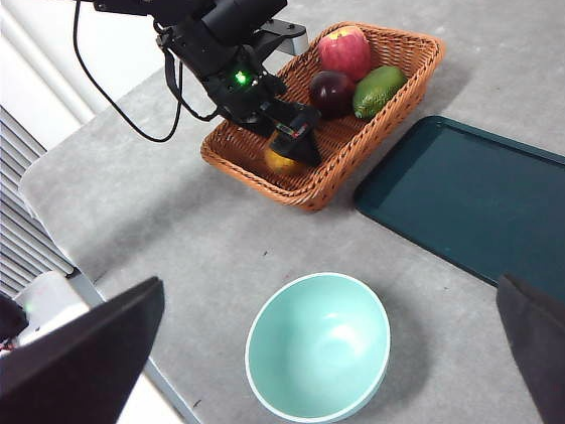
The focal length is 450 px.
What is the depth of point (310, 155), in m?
0.533
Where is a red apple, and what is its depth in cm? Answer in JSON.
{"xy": [344, 50], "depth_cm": 59.1}
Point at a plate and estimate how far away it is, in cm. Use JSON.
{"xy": [504, 202], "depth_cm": 45.8}
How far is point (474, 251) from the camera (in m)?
0.433
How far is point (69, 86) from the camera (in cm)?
136.1
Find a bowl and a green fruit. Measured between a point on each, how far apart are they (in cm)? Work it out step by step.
Bowl: pixel (317, 344), depth ≈ 41.2 cm
Green fruit: pixel (378, 91), depth ≈ 54.2 cm
Offset across the image ≈ 26.5 cm
Depth offset = 54.2 - 41.2 = 13.0 cm
Straight-line distance = sqrt(offset across the image^2 + depth offset^2) = sqrt(26.5^2 + 13.0^2) = 29.5 cm
